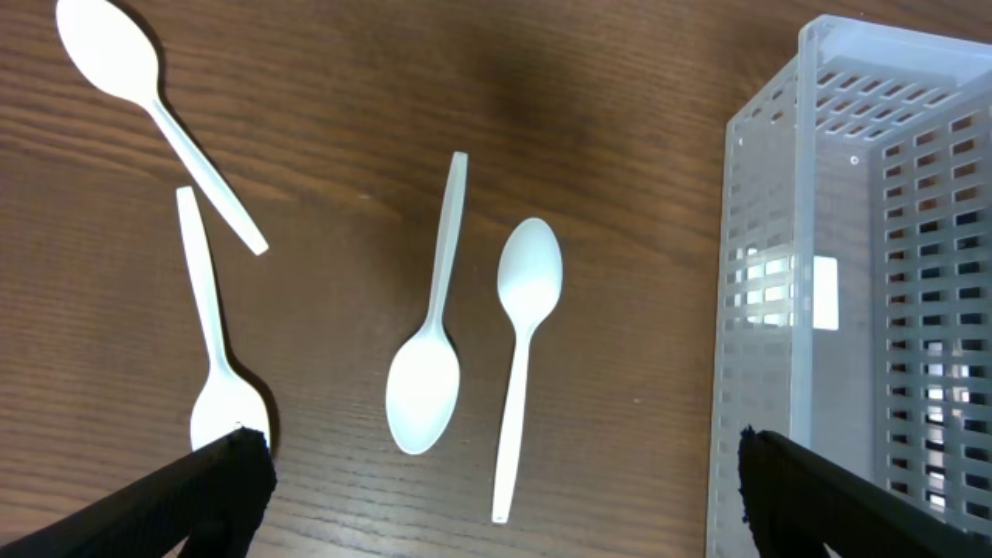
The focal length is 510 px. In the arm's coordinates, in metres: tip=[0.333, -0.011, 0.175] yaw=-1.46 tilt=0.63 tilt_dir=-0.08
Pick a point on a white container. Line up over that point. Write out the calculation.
White container: at (853, 371)
Going straight down, the gripper lands at: (451, 395)
Error right in the image ≈ 0.247 m
Error up in the image ≈ 0.013 m
Image right, in the arm's axes = (cos(yaw), sin(yaw)) = (cos(-1.46), sin(-1.46)) = (0.111, -0.994)
Image up, in the arm's axes = (-sin(yaw), cos(yaw)) = (0.994, 0.111)
Move = error right × image right + error up × image up = 0.247 × (0.111, -0.994) + 0.013 × (0.994, 0.111) = (0.040, -0.244) m
Goal = tip + move = (0.333, -0.011) + (0.040, -0.244) = (0.373, -0.255) m
Length of the move = √(0.040² + (-0.244)²) = 0.247 m
Lined up to begin with (within 0.02 m)? 0.247 ≥ 0.02, so no
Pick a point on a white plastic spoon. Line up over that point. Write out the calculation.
White plastic spoon: at (109, 47)
Going straight down, the gripper lands at: (451, 395)
Error right in the image ≈ -0.194 m
Error up in the image ≈ 0.187 m
Image right, in the arm's axes = (cos(yaw), sin(yaw)) = (cos(-1.46), sin(-1.46)) = (0.111, -0.994)
Image up, in the arm's axes = (-sin(yaw), cos(yaw)) = (0.994, 0.111)
Move = error right × image right + error up × image up = -0.194 × (0.111, -0.994) + 0.187 × (0.994, 0.111) = (0.164, 0.214) m
Goal = tip + move = (0.333, -0.011) + (0.164, 0.214) = (0.497, 0.203) m
Length of the move = √(0.164² + 0.214²) = 0.270 m
Lined up to begin with (within 0.02 m)? 0.270 ≥ 0.02, so no
